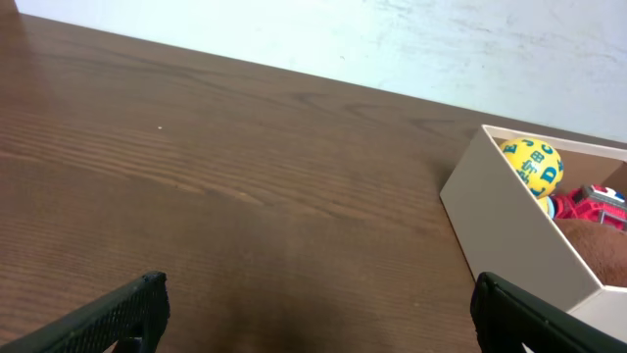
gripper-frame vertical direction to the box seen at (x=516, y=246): Down
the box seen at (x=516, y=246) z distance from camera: 25.0cm
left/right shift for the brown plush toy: Right by 22.3cm
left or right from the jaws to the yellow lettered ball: Right
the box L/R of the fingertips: Right
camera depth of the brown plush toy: 24.9cm
